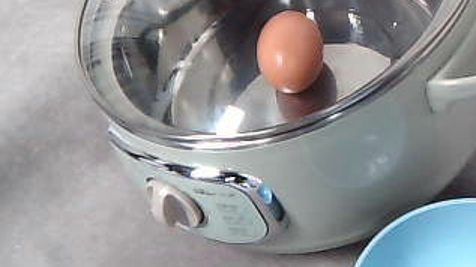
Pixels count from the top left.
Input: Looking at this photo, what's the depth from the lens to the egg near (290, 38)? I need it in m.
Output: That's 0.419 metres.
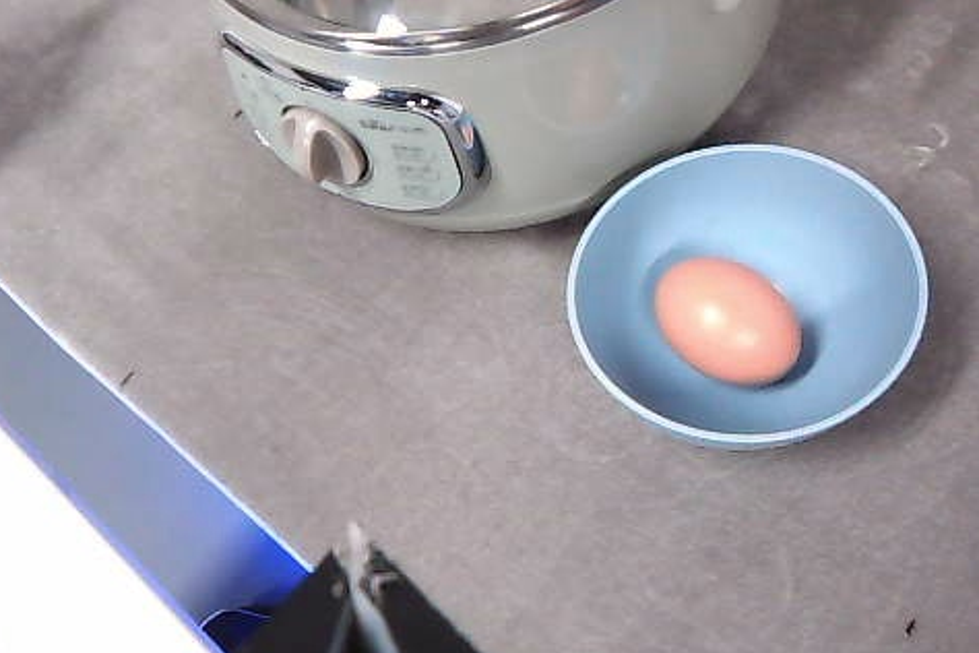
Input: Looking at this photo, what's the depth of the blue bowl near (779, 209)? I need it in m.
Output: That's 0.369 metres.
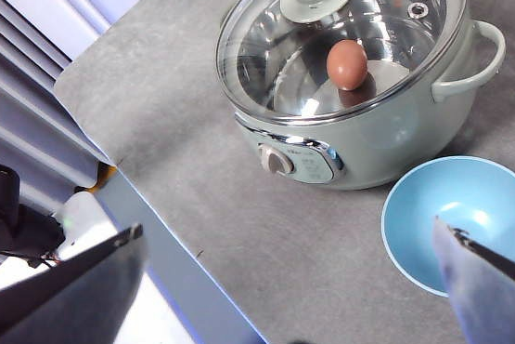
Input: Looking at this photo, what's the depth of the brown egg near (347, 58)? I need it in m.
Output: That's 0.418 metres.
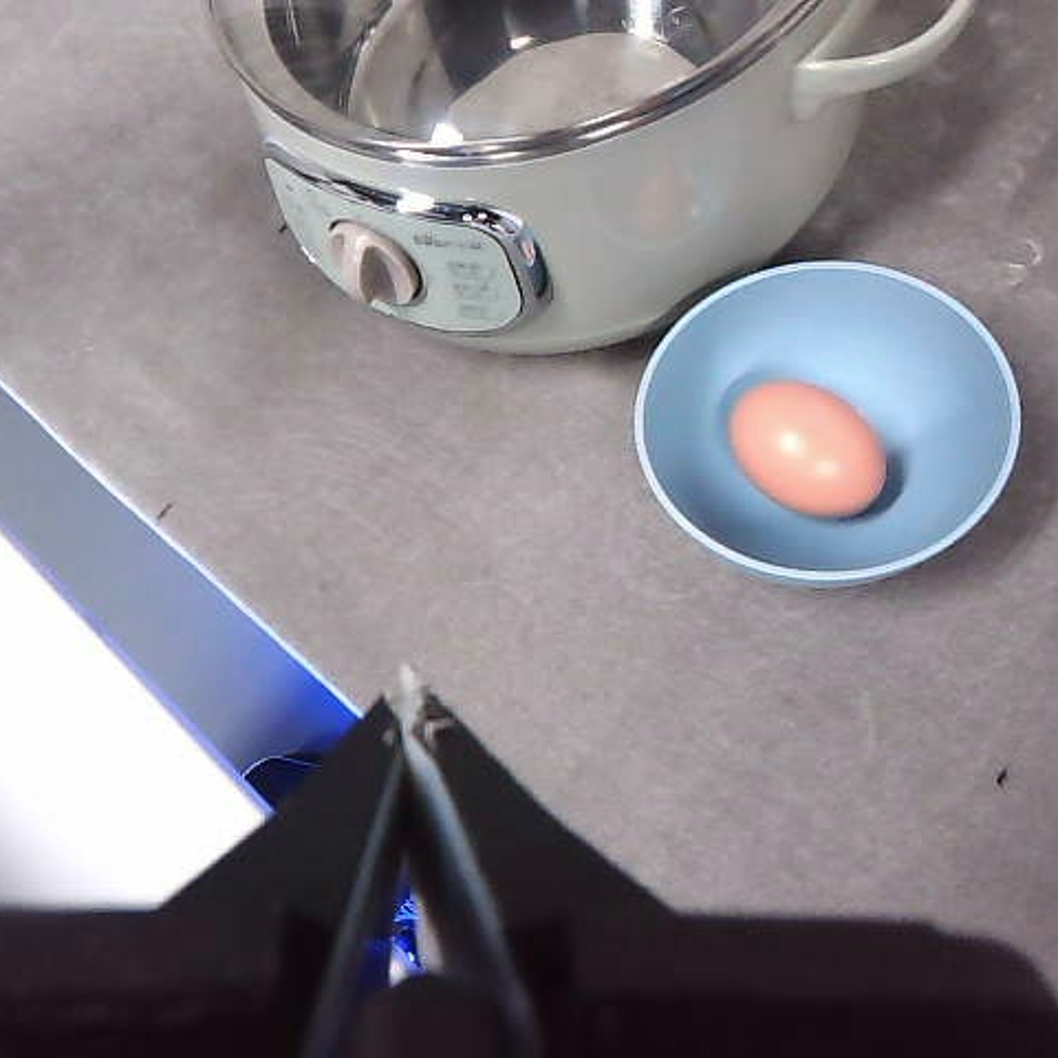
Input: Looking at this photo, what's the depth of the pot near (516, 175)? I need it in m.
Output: That's 0.316 metres.
